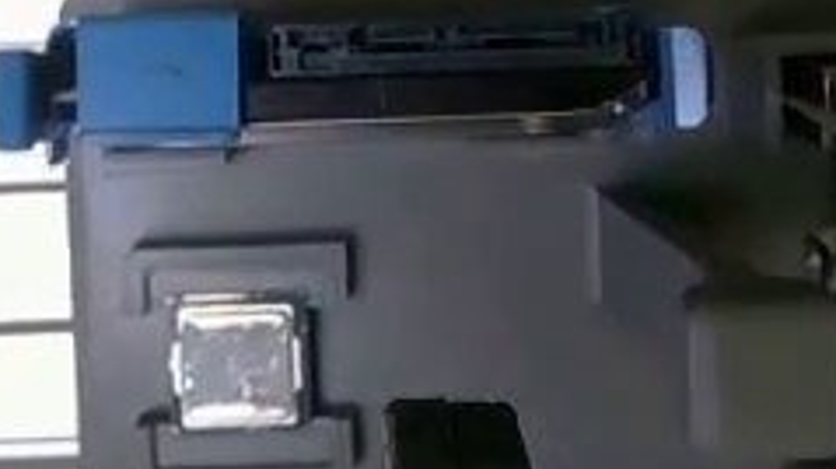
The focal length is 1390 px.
How wide is the square silver chip where the fingers would close on it?
(A) 0.035 m
(B) 0.017 m
Answer: A
How far back from the lens is the square silver chip?
(A) 0.363 m
(B) 3.761 m
(C) 0.791 m
(D) 1.725 m
Answer: A
